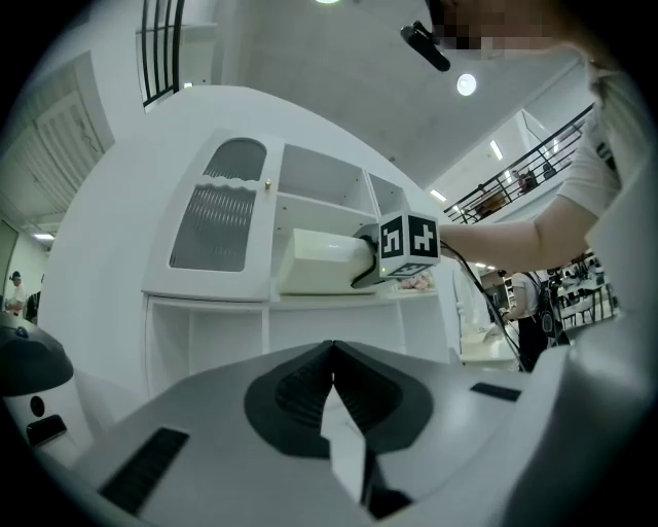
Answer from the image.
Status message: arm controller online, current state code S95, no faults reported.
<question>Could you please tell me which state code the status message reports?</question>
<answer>The status message reports state code S95.</answer>
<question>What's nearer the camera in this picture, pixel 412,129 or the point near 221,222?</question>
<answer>The point near 221,222 is closest.</answer>
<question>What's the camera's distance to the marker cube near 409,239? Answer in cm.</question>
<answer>Roughly 17.8 centimetres.</answer>
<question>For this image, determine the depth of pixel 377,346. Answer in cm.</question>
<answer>Approximately 67.0 centimetres.</answer>
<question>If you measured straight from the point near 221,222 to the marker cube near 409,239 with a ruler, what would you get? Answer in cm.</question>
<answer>Looks like 40.7 centimetres.</answer>
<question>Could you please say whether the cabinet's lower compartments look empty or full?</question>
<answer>Mostly empty</answer>
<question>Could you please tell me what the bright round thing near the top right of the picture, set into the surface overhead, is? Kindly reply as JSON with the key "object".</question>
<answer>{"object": "ceiling light"}</answer>
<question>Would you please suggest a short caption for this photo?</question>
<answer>Reaching into a white cabinet</answer>
